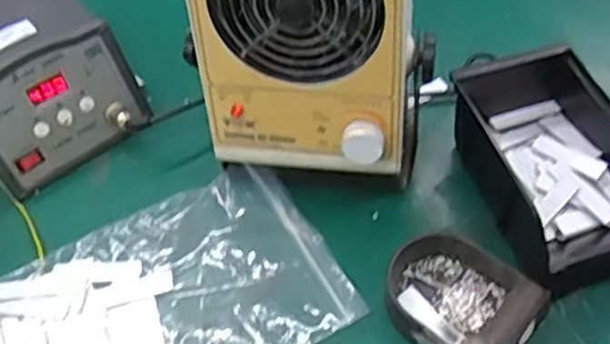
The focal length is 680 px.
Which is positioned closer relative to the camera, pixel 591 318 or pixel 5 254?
pixel 591 318

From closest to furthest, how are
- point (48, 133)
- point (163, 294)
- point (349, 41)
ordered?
point (349, 41)
point (163, 294)
point (48, 133)

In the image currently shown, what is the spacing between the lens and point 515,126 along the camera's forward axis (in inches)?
21.45

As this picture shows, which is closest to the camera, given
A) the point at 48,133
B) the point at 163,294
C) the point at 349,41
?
the point at 349,41

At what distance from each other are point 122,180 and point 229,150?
11.3 centimetres

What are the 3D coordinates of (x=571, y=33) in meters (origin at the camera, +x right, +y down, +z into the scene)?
(0.254, -0.132, 0.616)

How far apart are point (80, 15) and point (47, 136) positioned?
0.10 m

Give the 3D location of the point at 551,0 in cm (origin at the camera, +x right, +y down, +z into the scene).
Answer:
(24.6, -17.1, 64.3)

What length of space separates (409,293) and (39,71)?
0.33 metres

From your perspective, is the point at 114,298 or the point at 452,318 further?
the point at 114,298

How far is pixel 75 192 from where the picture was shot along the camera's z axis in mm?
573

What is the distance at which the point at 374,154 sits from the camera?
0.47m

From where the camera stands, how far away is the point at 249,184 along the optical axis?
0.55 metres

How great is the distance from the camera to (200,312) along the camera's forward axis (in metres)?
0.49

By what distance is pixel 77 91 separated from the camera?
566mm

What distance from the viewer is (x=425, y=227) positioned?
0.52 metres

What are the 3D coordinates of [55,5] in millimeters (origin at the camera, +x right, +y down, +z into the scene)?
(-205, -139, 570)

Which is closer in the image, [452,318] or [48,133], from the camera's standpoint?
[452,318]

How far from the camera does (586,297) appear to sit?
1.535 feet

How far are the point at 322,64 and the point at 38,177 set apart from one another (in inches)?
10.60

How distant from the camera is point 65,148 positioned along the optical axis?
0.58 m

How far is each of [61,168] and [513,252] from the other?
37.1cm

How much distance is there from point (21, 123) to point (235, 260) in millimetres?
206
